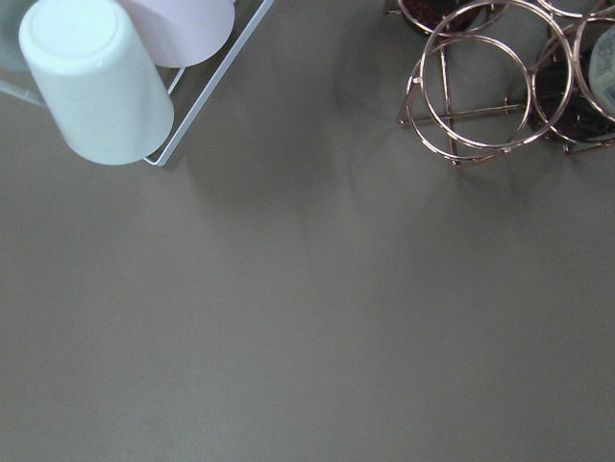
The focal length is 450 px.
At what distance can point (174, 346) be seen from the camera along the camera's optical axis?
405mm

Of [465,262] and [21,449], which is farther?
[21,449]

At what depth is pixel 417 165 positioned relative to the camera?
38.7 centimetres

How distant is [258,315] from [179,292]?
0.074 m

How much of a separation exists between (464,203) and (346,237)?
0.346 ft

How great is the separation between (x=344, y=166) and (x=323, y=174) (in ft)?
0.064

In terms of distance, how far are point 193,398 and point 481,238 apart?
0.293m

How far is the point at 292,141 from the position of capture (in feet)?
1.288

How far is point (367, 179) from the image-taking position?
390 mm

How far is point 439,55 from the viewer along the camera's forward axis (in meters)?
0.383

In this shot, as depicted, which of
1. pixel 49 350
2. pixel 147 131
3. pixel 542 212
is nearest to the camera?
pixel 147 131

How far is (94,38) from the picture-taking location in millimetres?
231

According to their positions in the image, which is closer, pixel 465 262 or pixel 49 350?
pixel 465 262

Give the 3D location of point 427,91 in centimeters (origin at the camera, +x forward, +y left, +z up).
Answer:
(38.4, -10.2, 12.2)

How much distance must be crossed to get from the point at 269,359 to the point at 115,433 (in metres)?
0.160

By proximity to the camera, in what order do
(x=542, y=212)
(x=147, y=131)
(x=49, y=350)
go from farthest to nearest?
(x=49, y=350), (x=542, y=212), (x=147, y=131)

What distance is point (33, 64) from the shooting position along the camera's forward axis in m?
0.232

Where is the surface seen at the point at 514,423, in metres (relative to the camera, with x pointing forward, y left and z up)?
(0.388, -0.180, -0.165)

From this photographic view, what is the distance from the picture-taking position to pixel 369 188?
390 mm

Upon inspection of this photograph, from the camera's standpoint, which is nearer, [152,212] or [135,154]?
[135,154]

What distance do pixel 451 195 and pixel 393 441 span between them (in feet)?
0.726

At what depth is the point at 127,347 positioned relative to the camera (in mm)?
408

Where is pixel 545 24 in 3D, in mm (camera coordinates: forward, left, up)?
(376, -201, 177)
